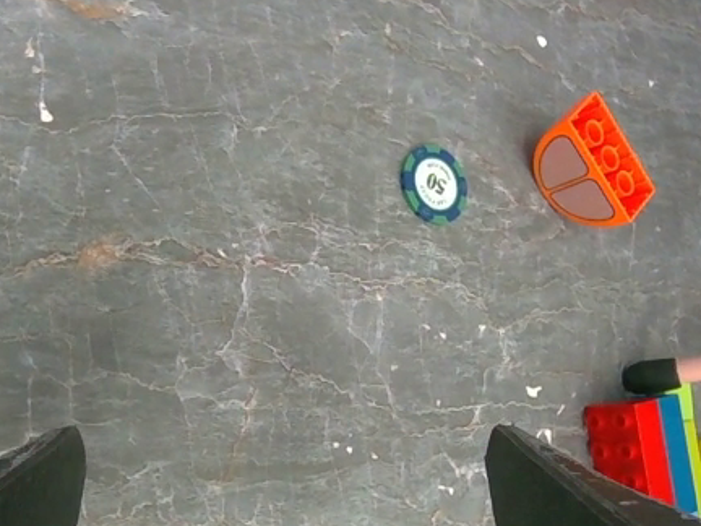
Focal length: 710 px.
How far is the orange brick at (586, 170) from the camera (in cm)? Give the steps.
Actual size ~ 6.3 cm
Edge pixels: (558, 121), (619, 225)
Size in the image = sqrt((619 - 558)**2 + (225 - 121)**2) = 121 px
Distance from the camera = focal length * actual size / size in the image = 710 * 6.3 / 121 = 37.0 cm
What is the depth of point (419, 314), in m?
0.339
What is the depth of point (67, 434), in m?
0.142
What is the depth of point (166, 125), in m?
0.287
